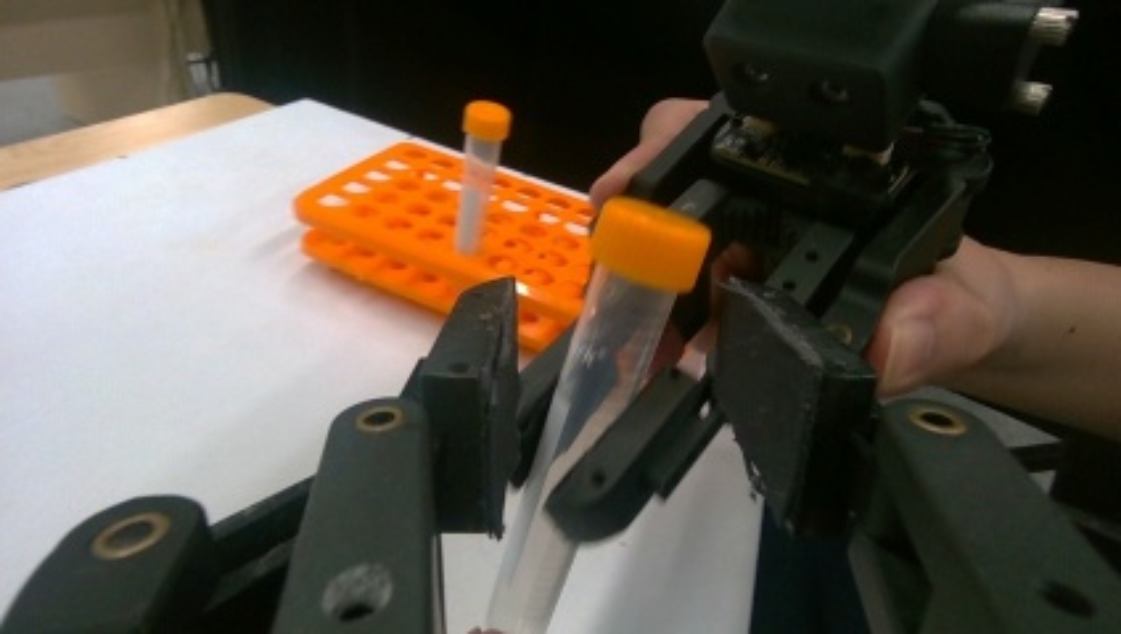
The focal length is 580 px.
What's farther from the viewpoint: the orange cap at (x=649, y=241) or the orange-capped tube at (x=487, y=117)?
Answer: The orange-capped tube is further.
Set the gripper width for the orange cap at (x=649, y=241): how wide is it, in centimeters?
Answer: 1.4 centimeters, roughly.
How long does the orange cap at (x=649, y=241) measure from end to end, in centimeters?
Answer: Around 2.0 centimeters long.
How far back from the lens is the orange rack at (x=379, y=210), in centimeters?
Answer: The camera is 34.3 centimeters from the orange rack at (x=379, y=210).
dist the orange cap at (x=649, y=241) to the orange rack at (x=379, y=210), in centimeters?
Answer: roughly 27.5 centimeters
